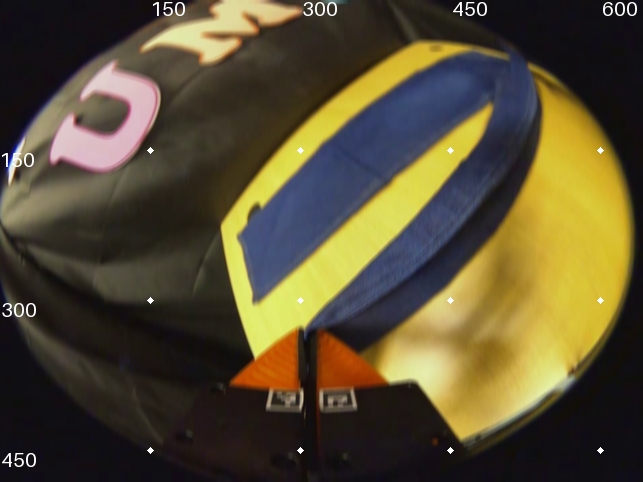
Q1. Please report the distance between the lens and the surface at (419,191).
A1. 24.5 centimeters

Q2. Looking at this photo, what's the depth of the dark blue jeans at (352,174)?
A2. 32.9 centimeters

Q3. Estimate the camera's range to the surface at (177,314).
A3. 61.1 centimeters

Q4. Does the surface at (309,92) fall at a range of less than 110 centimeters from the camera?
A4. Yes

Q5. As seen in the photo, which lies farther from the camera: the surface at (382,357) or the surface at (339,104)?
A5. The surface at (339,104)

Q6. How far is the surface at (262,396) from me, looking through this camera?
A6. 5.7 centimeters

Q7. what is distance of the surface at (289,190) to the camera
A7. 43.3 centimeters

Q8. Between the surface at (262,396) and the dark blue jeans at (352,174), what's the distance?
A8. 33.8 centimeters

